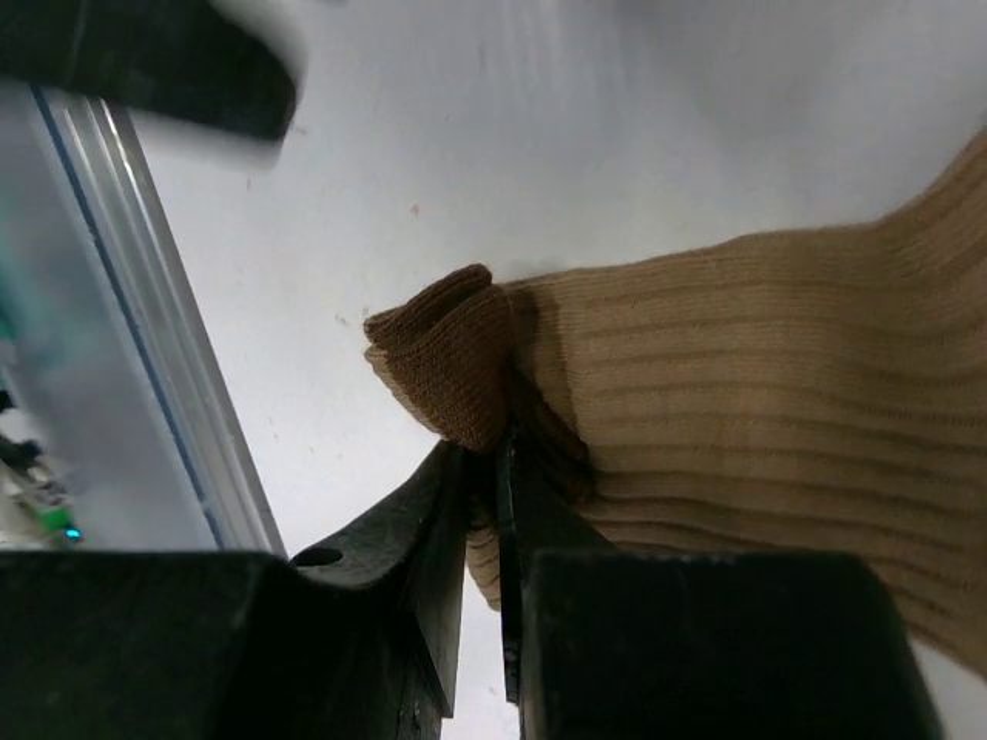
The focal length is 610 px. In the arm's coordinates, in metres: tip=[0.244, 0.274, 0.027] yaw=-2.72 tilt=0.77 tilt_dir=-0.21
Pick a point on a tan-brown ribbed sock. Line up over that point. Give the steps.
Tan-brown ribbed sock: at (768, 392)
Where the gripper would land: (525, 414)
Gap right in the picture ≈ 0.060 m
Gap up in the picture ≈ 0.030 m
Picture right, in the arm's axes = (cos(yaw), sin(yaw)) = (cos(-2.72), sin(-2.72)) = (-0.912, -0.409)
Picture up, in the arm's axes = (-sin(yaw), cos(yaw)) = (0.409, -0.912)
Move = gap right × picture right + gap up × picture up = 0.060 × (-0.912, -0.409) + 0.030 × (0.409, -0.912) = (-0.042, -0.052) m
Target = tip + move = (0.244, 0.274) + (-0.042, -0.052) = (0.202, 0.222) m
Length of the move = √((-0.042)² + (-0.052)²) = 0.067 m
Already lined up (within 0.02 m)? 0.067 ≥ 0.02, so no
